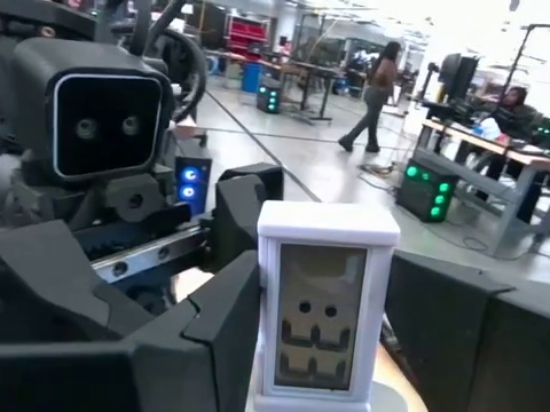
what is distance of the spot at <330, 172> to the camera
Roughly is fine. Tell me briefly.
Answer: In camera coordinates, the spot at <330, 172> has a depth of 411 centimetres.
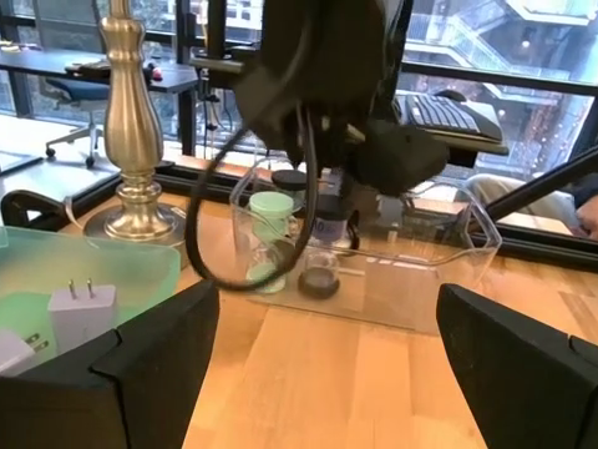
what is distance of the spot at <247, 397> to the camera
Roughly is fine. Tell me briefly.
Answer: In camera coordinates, the spot at <247, 397> has a depth of 31 centimetres.
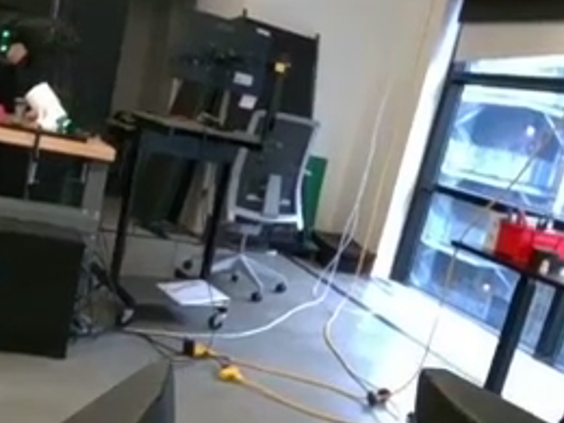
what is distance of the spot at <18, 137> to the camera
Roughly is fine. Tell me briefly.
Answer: In camera coordinates, the spot at <18, 137> has a depth of 258 centimetres.
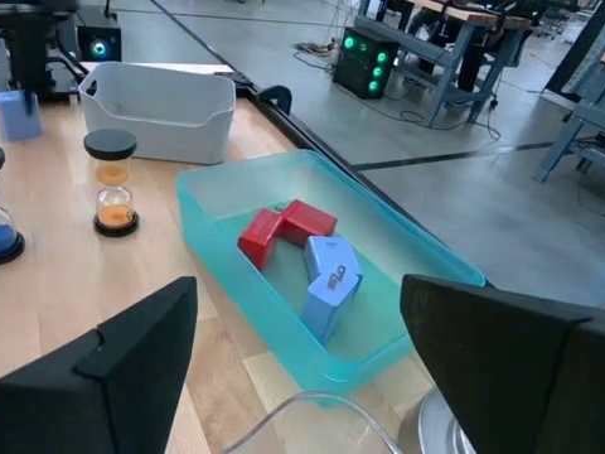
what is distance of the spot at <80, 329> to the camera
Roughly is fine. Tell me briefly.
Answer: In camera coordinates, the spot at <80, 329> has a depth of 31 centimetres.
